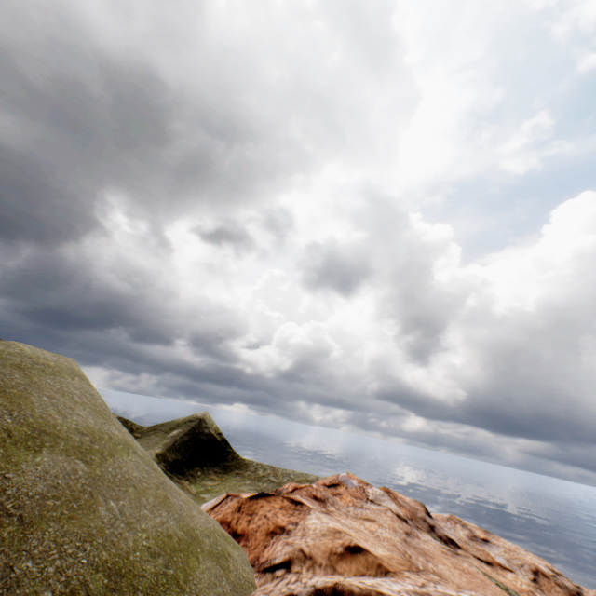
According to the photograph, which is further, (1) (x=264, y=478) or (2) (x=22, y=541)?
(1) (x=264, y=478)

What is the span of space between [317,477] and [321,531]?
15481 mm

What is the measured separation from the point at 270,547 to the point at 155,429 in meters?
21.9

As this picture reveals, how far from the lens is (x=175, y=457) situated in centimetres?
2391

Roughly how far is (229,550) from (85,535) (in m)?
5.75

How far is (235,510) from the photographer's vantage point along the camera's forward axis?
13.3 m

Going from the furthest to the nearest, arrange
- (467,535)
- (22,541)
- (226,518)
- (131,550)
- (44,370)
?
(467,535)
(226,518)
(44,370)
(131,550)
(22,541)

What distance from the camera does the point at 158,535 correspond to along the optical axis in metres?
7.18

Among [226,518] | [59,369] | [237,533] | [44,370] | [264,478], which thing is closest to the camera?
[44,370]

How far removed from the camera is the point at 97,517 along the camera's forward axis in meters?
6.25

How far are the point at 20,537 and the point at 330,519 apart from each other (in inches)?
456

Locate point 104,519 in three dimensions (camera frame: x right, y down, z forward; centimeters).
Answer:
(-412, 472, 636)

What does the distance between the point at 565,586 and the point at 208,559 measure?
35.4m

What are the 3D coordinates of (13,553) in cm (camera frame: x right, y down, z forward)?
(-455, 409, 477)

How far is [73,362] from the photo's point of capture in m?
11.4

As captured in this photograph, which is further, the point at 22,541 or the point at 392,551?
the point at 392,551

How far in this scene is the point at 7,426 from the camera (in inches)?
256

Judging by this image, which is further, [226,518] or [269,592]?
[226,518]

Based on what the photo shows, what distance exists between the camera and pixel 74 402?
900 centimetres

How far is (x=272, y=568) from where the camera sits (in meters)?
9.67

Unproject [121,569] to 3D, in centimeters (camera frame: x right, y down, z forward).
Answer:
(-344, 529, 580)

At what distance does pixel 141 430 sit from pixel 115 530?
1059 inches

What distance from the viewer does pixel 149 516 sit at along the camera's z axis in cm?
745
